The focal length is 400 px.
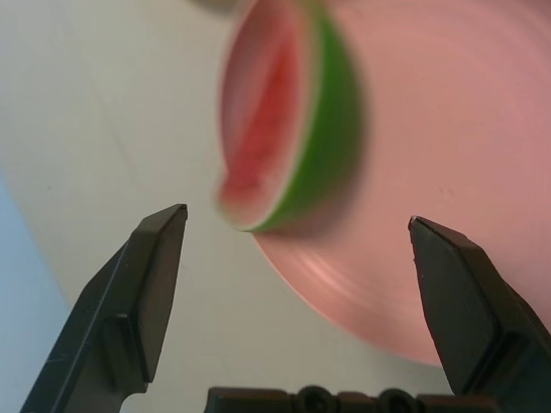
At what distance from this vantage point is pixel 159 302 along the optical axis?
0.101 metres

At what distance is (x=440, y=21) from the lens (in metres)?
0.149

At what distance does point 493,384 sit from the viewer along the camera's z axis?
85mm

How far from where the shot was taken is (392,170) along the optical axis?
190 mm

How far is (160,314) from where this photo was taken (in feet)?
0.331

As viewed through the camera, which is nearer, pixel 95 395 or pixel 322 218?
pixel 95 395

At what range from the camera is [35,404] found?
63 millimetres

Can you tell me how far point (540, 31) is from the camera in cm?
13.3

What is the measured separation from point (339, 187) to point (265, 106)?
0.193 feet

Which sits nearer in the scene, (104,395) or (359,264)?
(104,395)

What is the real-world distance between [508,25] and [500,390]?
4.62 inches

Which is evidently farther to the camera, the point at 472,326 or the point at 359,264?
the point at 359,264

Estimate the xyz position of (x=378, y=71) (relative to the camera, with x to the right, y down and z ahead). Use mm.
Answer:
(44, -58, 172)

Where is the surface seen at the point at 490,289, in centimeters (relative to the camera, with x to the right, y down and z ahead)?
(4.6, 1.8, 8.7)

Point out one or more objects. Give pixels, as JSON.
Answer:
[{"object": "watermelon wedge", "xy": [296, 111]}]

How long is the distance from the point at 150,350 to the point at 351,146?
0.140 m

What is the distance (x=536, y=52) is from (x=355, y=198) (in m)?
0.100

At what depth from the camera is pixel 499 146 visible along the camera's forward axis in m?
0.155
